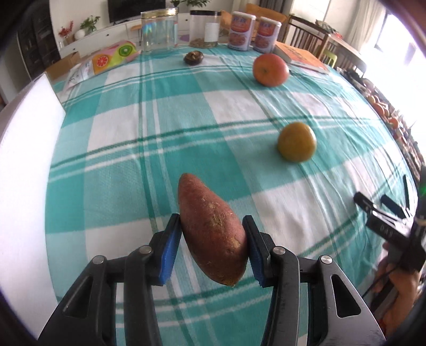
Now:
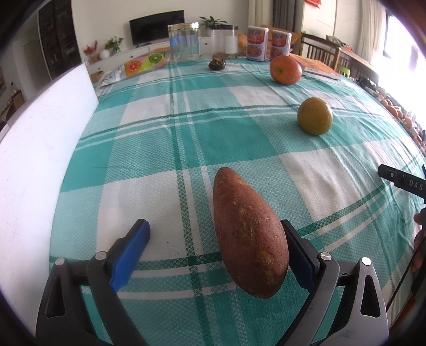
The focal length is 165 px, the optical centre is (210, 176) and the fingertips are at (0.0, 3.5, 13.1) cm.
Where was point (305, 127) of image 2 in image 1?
[284, 154]
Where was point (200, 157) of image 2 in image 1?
[172, 203]
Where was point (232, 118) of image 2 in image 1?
[205, 143]
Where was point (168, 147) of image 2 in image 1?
[139, 187]
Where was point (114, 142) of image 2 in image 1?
[85, 176]
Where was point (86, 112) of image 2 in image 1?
[52, 132]
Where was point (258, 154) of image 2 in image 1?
[230, 196]
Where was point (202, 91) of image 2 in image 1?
[174, 100]
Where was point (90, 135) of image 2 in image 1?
[60, 163]
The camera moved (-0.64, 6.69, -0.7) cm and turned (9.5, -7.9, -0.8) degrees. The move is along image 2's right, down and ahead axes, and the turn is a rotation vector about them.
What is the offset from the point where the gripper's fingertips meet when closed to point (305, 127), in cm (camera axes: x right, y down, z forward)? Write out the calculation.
Match in image 1: (284, 154)
Lens distortion: too large to triangulate
Estimated depth ~ 17.5 cm
Right of the camera ~ 11.8 cm
Down from the camera ~ -6.1 cm
From the fingertips = (right, down, depth) - fingertips = (11.8, -6.1, 17.5) - (0.0, 3.5, 13.1) = (11.8, -9.6, 4.4) cm
Between the fingers? no
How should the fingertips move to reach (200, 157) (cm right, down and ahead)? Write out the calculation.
Match in image 1: (172, 203)
Lens distortion: small
Corrected for the turn = (172, 203) rotated by (-9.5, 7.9, 0.8) degrees = (194, 231)
Parallax in y = 231 - 157 = 74 px
Pixels from centre = 231 - 176 = 55 px
Depth = (focal length * move down - pixels from centre * move ahead) / parallax = (165 * 6.69 - 55 * (-0.7)) / 74 = (1103.85 - (-38.5)) / 74 = 1142.35 / 74 = 15.4 cm
Right of the camera = (x - centre x) * depth / focal length = (200 - 210) * 15.4 / 165 = -0.9 cm
Down from the camera = (y - centre y) * depth / focal length = (157 - 176) * 15.4 / 165 = -1.8 cm
From the fingertips = (right, down, depth) - fingertips = (-0.9, -1.8, 15.4) - (0.0, 3.5, 13.1) = (-0.9, -5.3, 2.3) cm
Between the fingers? no
